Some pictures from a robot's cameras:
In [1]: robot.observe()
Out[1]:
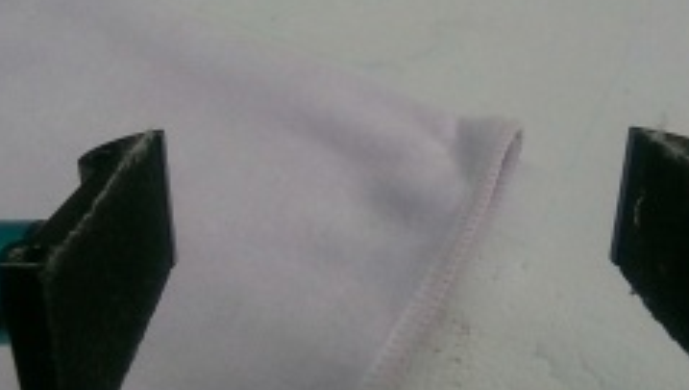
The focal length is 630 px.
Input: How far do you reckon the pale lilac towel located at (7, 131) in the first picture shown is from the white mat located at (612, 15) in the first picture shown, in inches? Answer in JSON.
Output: {"value_in": 10.4}
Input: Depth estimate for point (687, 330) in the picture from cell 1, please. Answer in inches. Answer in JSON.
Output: {"value_in": 3.4}
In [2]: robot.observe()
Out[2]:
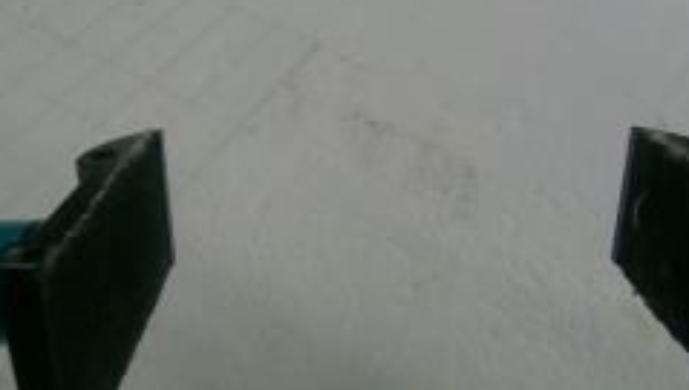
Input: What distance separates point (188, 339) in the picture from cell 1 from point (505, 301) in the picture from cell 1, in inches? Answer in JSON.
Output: {"value_in": 3.6}
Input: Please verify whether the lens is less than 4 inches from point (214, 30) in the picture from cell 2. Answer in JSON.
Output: {"value": false}
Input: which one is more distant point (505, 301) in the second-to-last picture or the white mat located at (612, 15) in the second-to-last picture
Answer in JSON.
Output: {"value": "white mat located at (612, 15) in the second-to-last picture"}
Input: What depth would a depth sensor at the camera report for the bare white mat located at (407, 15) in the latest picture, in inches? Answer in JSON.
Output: {"value_in": 9.2}
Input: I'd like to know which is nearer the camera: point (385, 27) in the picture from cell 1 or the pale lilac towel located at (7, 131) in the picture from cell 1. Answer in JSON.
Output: {"value": "pale lilac towel located at (7, 131) in the picture from cell 1"}
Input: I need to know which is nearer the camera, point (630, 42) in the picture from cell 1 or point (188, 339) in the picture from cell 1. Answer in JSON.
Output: {"value": "point (188, 339) in the picture from cell 1"}
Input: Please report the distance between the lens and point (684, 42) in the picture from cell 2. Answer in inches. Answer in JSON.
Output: {"value_in": 9.0}
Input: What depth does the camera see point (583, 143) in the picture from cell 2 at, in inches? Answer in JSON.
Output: {"value_in": 7.8}
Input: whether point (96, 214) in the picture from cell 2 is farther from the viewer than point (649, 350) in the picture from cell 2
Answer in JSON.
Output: {"value": false}
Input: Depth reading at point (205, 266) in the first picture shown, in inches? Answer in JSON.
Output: {"value_in": 7.7}
